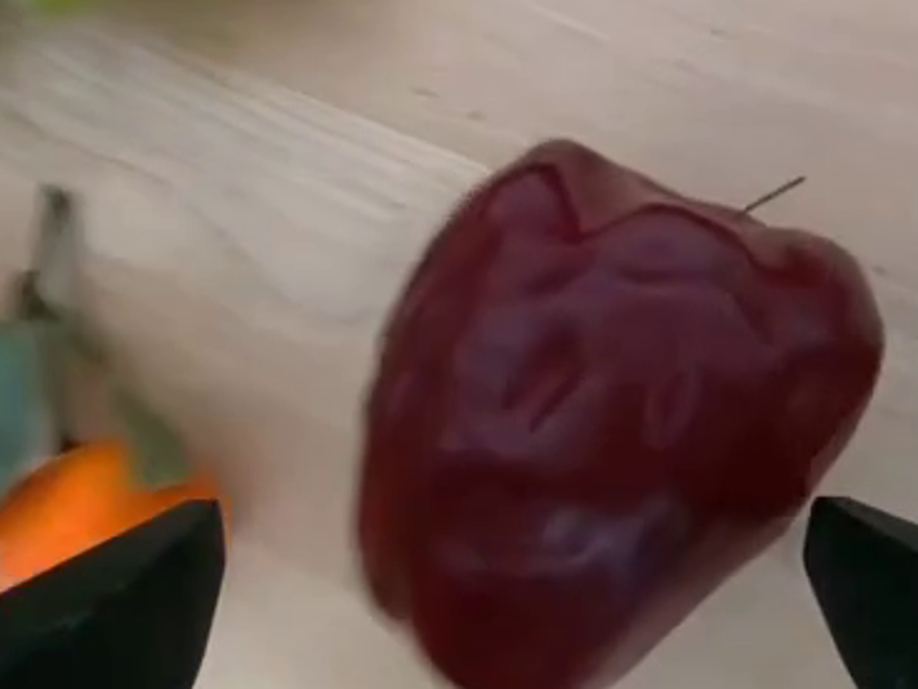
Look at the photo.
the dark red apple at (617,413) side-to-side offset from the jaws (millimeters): right: 10
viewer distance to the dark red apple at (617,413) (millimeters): 91
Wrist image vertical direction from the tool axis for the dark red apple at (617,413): up
